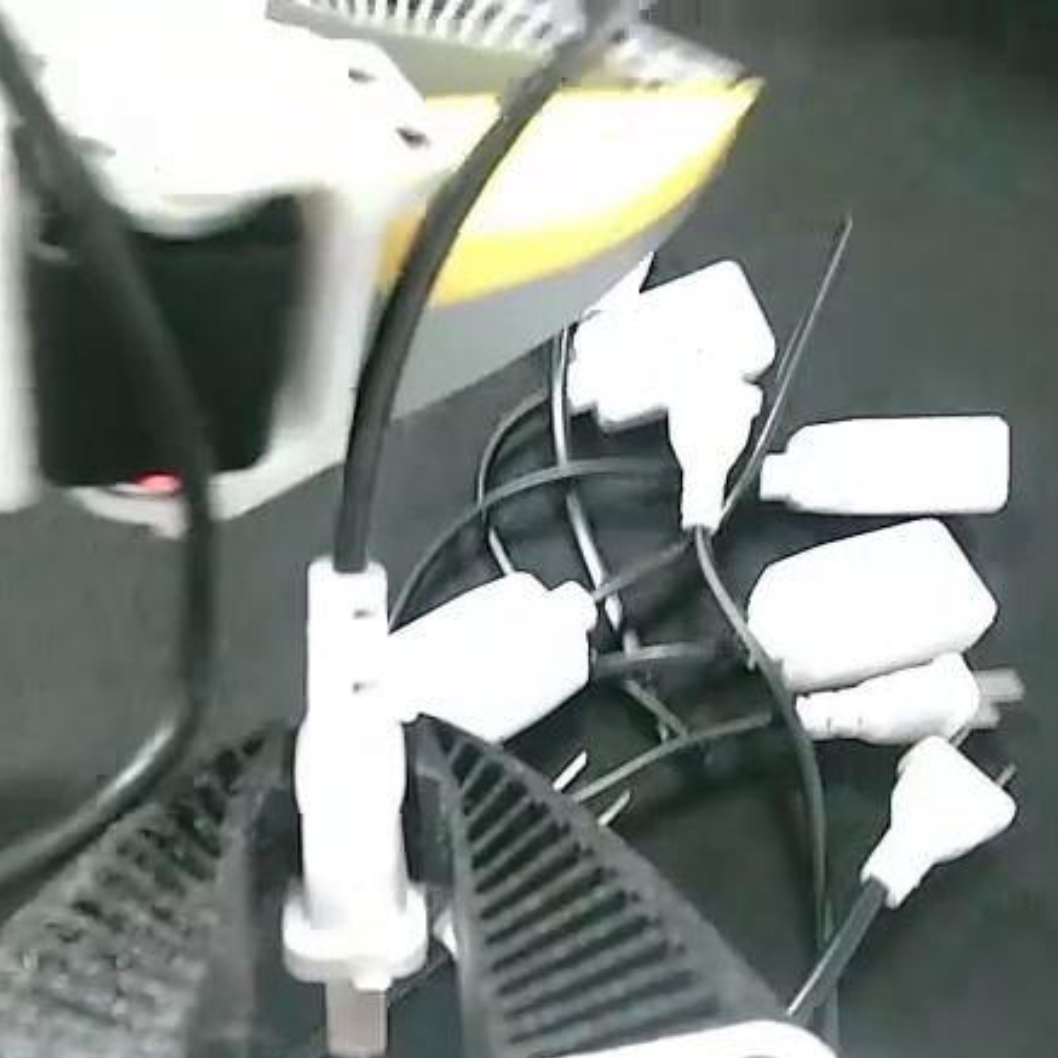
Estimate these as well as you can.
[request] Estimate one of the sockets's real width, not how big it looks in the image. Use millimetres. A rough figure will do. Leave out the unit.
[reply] 34
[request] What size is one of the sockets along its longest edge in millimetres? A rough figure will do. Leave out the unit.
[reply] 54
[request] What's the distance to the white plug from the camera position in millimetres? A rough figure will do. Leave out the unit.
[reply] 116
